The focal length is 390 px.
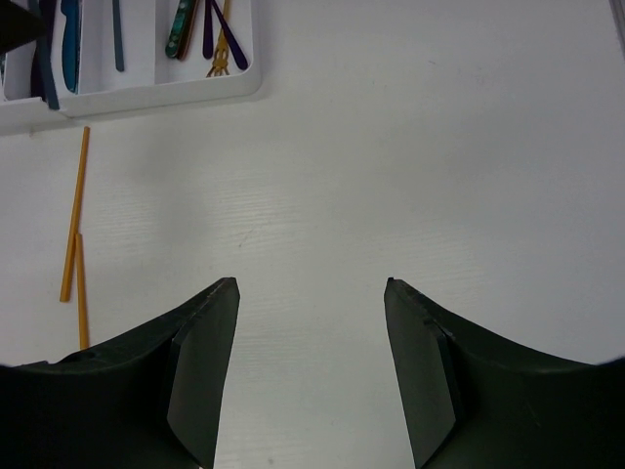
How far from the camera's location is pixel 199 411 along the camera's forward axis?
101 millimetres

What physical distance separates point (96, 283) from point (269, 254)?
17.8 cm

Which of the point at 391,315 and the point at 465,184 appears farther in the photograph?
the point at 465,184

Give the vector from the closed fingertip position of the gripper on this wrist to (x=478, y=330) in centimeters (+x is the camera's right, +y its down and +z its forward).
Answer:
(4.0, 0.2, -5.9)

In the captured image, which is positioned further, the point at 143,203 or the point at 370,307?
the point at 143,203

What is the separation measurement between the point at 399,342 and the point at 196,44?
1.336 feet

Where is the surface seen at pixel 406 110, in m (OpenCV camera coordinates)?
(0.096, -0.120, 0.379)

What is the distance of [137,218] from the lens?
390 millimetres

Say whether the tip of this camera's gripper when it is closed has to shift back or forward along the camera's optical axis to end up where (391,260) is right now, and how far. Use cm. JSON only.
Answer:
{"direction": "forward", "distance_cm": 20.6}

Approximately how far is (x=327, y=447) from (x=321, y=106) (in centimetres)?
32.0

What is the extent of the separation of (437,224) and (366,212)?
6.6 cm

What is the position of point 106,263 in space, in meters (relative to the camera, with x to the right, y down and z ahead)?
(-0.204, 0.031, 0.385)

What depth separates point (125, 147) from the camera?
40.6 cm

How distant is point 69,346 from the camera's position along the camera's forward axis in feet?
1.228

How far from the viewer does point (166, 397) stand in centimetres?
8.0

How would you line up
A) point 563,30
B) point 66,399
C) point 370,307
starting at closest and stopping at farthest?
point 66,399 → point 370,307 → point 563,30

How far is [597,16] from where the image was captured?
0.376 m

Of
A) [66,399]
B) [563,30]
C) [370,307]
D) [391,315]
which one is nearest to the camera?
[66,399]

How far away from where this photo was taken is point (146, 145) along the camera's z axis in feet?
1.324

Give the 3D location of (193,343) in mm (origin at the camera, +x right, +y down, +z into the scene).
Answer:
(-29, 28, 97)

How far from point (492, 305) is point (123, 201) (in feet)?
1.218

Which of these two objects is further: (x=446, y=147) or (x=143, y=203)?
(x=143, y=203)

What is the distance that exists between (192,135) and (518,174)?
1.057ft

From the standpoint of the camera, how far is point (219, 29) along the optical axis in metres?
0.415

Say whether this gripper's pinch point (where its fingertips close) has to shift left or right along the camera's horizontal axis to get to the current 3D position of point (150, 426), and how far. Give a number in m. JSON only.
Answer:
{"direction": "left", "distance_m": 0.030}

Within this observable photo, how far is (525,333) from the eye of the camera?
0.331 meters

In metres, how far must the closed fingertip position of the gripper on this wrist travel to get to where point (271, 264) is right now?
0.221
